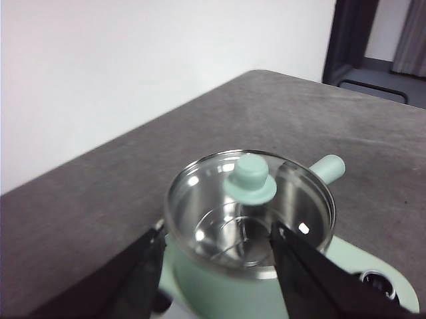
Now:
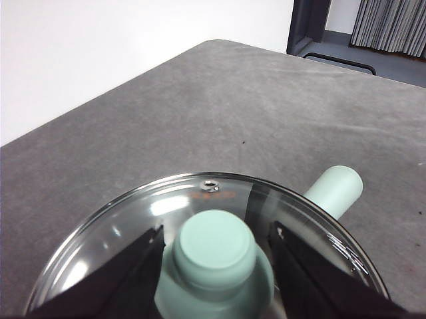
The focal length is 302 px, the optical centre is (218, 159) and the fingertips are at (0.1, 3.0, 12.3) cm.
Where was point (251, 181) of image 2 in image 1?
[271, 155]
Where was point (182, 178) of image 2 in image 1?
[236, 152]
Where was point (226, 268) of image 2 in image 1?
[256, 171]
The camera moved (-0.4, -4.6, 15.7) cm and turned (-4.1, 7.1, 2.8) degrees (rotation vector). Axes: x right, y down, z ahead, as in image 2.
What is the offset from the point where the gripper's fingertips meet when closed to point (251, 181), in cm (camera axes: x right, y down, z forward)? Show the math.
In image 1: (271, 155)
Lens distortion: small
Without the rotation = (271, 155) rotated by (4.1, -7.1, -2.8) degrees = (232, 132)
Parallax in y = 132 - 181 = -49 px
Pixels from centre = 132 - 159 = -27 px
Depth = (focal length * move down - pixels from centre * move ahead) / parallax = (302 * (-4.6) - (-27) * 15.7) / (-49) = (-1389.2 - (-423.9)) / (-49) = -965.3 / (-49) = 19.7 cm
Right of the camera = (x - centre x) * depth / focal length = (251 - 218) * 19.7 / 302 = 2.2 cm
Down from the camera = (y - centre y) * depth / focal length = (181 - 159) * 19.7 / 302 = 1.4 cm
Offset = (right, down, depth) - fingertips = (2.2, 1.4, 19.7) - (0.1, 3.0, 12.3) = (2.1, -1.6, 7.4) cm
Would closing now pinch that exact spot? no
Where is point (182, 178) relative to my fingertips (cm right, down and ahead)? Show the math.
In image 1: (236, 152)
Lens distortion: small
Without the rotation = (236, 152) rotated by (4.1, -7.1, -2.8) degrees = (198, 130)
Parallax in y = 130 - 178 = -48 px
Pixels from centre = 130 - 159 = -29 px
Depth = (focal length * move down - pixels from centre * move ahead) / parallax = (302 * (-4.6) - (-29) * 15.7) / (-48) = (-1389.2 - (-455.3)) / (-48) = -933.9 / (-48) = 19.5 cm
Right of the camera = (x - centre x) * depth / focal length = (182 - 218) * 19.5 / 302 = -2.3 cm
Down from the camera = (y - centre y) * depth / focal length = (178 - 159) * 19.5 / 302 = 1.2 cm
Offset = (right, down, depth) - fingertips = (-2.3, 1.2, 19.5) - (0.1, 3.0, 12.3) = (-2.4, -1.8, 7.2) cm
Would closing now pinch that exact spot? no
